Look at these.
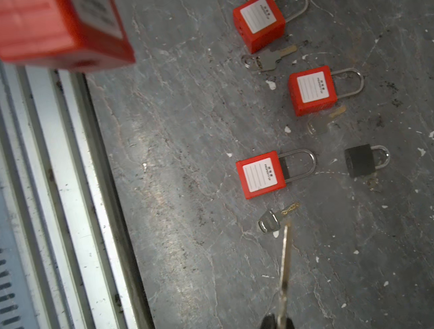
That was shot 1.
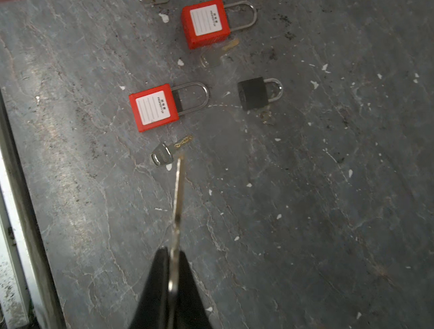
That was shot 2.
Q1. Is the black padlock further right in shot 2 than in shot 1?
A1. no

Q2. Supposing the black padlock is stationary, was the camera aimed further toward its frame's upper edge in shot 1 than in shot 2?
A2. yes

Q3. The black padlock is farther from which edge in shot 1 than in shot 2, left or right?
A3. left

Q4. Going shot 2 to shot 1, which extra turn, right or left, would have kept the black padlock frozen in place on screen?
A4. right

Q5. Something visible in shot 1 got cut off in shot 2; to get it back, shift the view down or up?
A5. up

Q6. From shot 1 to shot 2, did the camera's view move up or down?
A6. down

